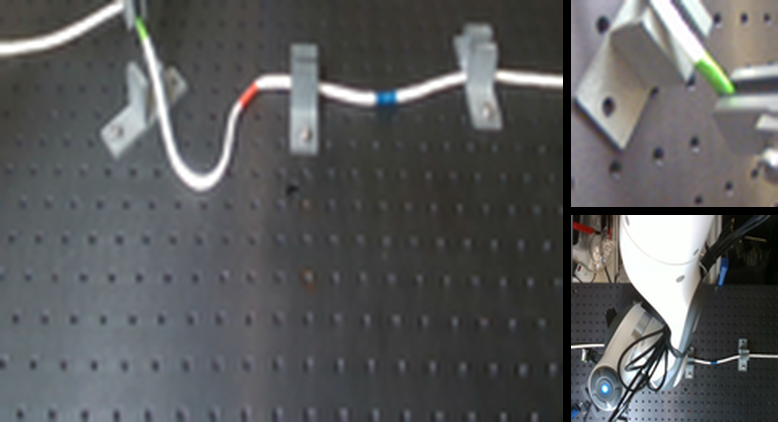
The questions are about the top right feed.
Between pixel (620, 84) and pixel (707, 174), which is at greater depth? pixel (707, 174)
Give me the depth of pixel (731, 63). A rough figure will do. roughly 215 millimeters
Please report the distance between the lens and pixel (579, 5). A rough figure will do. roughly 153 millimeters
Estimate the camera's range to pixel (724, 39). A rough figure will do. roughly 211 millimeters
